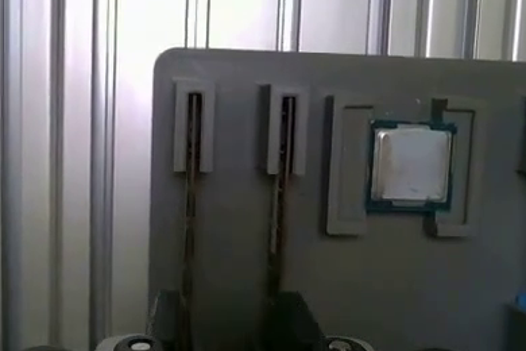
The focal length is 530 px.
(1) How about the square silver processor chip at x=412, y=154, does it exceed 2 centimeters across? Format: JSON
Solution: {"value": true}
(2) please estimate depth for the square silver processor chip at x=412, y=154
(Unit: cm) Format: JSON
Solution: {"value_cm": 21.5}
